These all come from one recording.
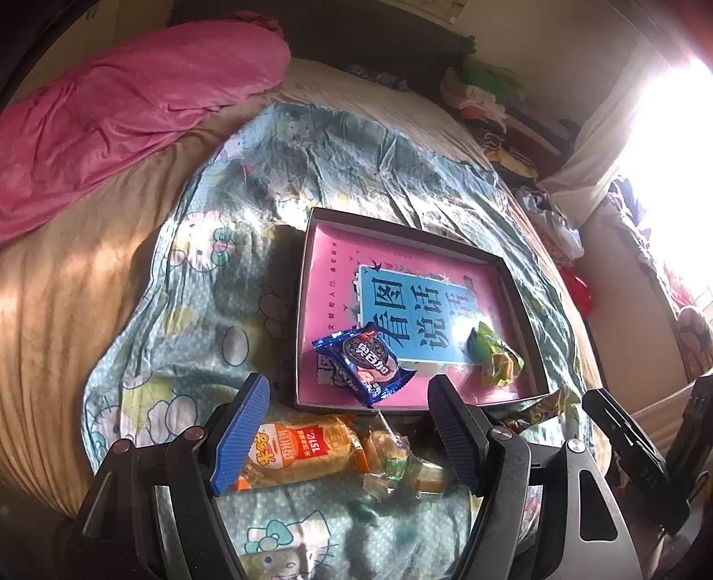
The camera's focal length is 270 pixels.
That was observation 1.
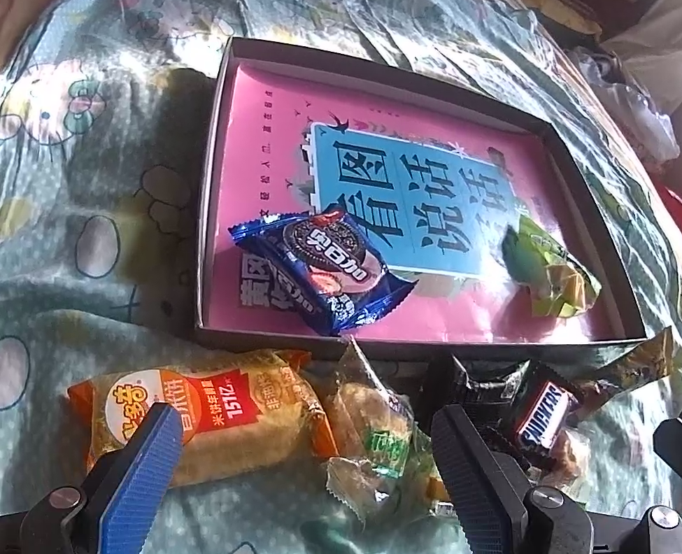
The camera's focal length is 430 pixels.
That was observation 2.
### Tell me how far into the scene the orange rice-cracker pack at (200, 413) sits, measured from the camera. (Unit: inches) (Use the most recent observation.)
Depth: 5.7 in.

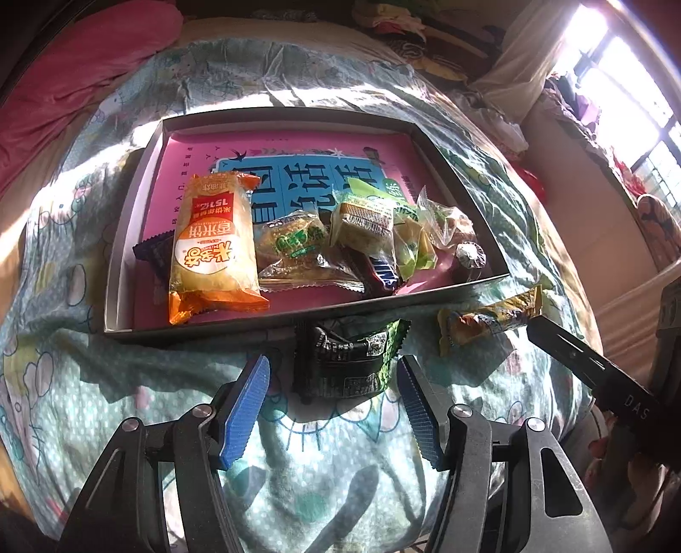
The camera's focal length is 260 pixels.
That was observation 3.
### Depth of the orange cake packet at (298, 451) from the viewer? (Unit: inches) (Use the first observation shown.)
6.7 in.

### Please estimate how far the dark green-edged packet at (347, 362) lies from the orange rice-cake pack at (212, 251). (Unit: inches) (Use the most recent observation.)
About 3.7 in, straight-line.

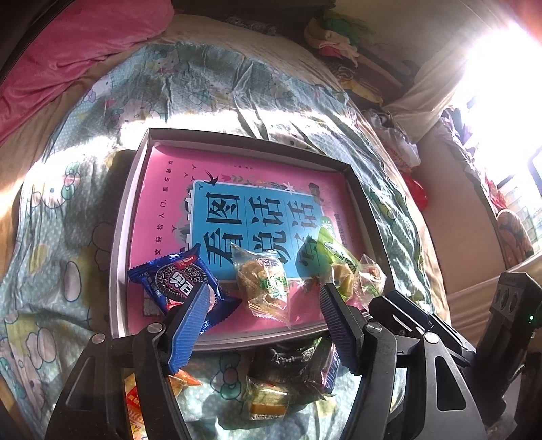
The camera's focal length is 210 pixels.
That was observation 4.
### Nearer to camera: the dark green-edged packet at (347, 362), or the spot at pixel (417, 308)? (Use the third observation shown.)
It's the dark green-edged packet at (347, 362).

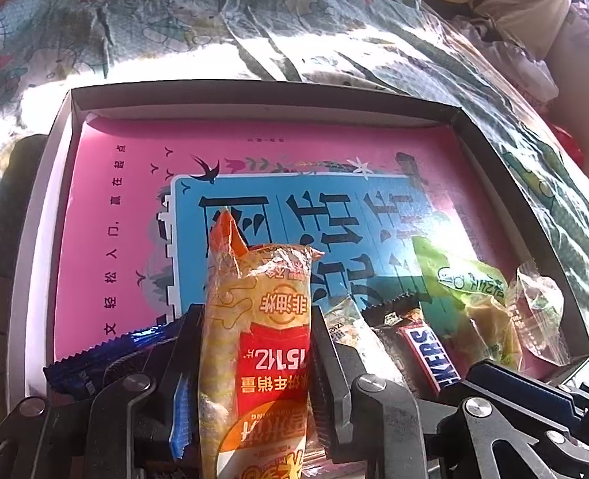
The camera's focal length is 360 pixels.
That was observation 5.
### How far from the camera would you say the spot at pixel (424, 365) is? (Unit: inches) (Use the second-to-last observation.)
Close to 1.9 in.

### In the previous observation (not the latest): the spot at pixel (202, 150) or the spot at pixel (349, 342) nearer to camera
It's the spot at pixel (349, 342).

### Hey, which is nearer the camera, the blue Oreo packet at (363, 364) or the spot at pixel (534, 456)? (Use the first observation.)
The spot at pixel (534, 456) is in front.

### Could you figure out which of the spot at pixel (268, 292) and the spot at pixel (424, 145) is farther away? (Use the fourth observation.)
The spot at pixel (424, 145) is further.

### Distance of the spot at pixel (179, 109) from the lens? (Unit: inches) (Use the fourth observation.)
Roughly 10.5 in from the viewpoint.

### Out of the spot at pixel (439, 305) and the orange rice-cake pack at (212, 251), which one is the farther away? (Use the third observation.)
I think the spot at pixel (439, 305).

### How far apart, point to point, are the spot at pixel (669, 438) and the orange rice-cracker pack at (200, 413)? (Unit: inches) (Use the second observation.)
About 8.0 in.

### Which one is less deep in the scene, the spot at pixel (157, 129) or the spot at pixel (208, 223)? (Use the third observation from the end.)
The spot at pixel (208, 223) is the nearer one.

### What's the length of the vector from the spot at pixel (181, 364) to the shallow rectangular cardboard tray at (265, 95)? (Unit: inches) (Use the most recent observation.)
It's about 7.5 in.

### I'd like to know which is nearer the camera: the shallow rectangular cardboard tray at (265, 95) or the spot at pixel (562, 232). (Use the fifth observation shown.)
The shallow rectangular cardboard tray at (265, 95) is closest.

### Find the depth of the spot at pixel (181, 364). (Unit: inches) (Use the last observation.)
Roughly 3.4 in.

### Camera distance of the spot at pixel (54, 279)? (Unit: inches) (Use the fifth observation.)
The depth is 5.5 in.

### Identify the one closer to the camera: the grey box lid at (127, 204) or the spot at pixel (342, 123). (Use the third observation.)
I'd say the grey box lid at (127, 204).

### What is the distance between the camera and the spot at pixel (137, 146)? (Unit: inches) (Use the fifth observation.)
Roughly 7.7 in from the viewpoint.

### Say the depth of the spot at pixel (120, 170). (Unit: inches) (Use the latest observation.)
Around 7.2 in.

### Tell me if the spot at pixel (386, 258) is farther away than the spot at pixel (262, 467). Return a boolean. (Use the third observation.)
true

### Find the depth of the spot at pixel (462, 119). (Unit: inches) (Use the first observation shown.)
That's 49.6 in.

